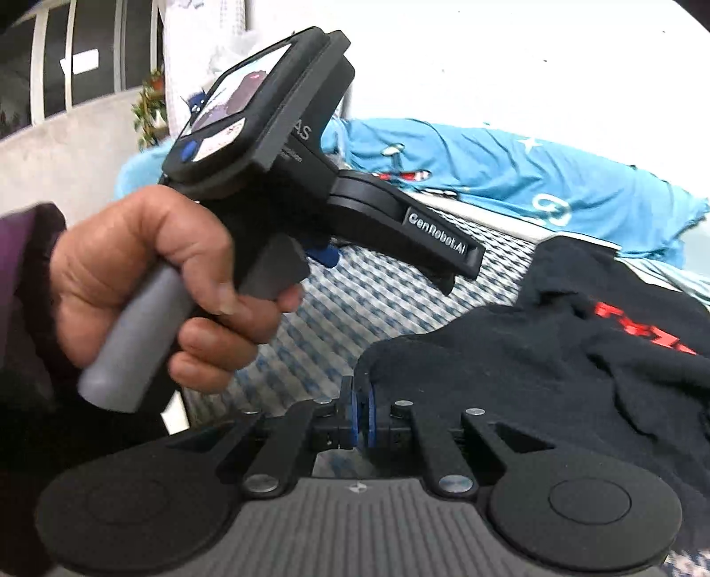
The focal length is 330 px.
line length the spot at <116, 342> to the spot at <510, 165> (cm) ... 63
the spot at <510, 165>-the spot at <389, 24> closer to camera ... spot at <510, 165>
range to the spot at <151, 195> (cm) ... 10
